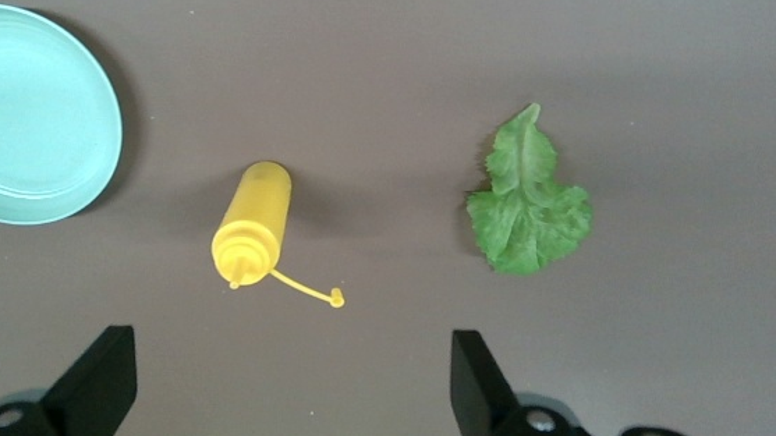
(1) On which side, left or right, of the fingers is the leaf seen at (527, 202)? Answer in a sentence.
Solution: Horizontally, the leaf seen at (527, 202) is offset from the gripper to the right.
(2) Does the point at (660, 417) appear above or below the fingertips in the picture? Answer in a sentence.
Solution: The point at (660, 417) appears below the fingertips in the picture.
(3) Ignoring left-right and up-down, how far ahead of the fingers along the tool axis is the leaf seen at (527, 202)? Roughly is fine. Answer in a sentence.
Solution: Counting only the direction the gripper points, the leaf seen at (527, 202) is ahead of the jaw tips by 0.34 m.
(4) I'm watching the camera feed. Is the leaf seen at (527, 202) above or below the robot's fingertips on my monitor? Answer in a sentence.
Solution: In the photo, the leaf seen at (527, 202) is above the robot's fingertips.
